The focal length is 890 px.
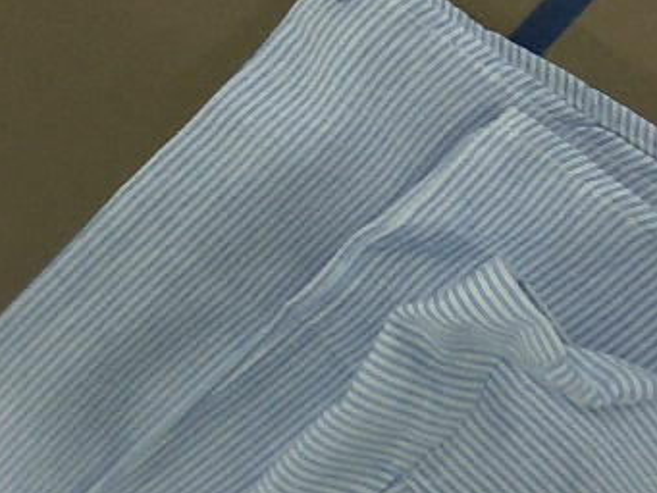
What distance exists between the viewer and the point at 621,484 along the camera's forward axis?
0.752ft

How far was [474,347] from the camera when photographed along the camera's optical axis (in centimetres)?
21.7

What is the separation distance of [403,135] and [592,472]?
98mm

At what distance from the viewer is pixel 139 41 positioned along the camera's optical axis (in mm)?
241

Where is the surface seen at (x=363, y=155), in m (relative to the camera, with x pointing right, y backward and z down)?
(0.009, -0.229, -0.024)

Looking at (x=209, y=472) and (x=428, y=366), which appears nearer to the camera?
(x=428, y=366)

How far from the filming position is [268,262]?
24.0cm

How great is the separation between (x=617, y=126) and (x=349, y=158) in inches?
2.71

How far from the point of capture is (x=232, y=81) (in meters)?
0.228

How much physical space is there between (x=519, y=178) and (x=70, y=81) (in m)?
0.125

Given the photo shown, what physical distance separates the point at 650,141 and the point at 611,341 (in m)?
0.052

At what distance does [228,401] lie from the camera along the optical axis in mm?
251

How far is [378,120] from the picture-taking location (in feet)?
0.742

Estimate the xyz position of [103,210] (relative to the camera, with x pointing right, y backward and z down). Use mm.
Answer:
(-59, -236, -10)

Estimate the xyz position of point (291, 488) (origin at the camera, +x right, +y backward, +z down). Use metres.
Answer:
(-0.009, -0.228, 0.060)

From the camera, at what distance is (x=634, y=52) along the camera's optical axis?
0.225 meters

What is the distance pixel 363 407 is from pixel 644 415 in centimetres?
6.9

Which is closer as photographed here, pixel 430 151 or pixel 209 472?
pixel 430 151

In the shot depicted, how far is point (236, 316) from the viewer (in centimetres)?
24.6

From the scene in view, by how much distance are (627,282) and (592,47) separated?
61 mm

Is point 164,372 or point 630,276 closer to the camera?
point 630,276
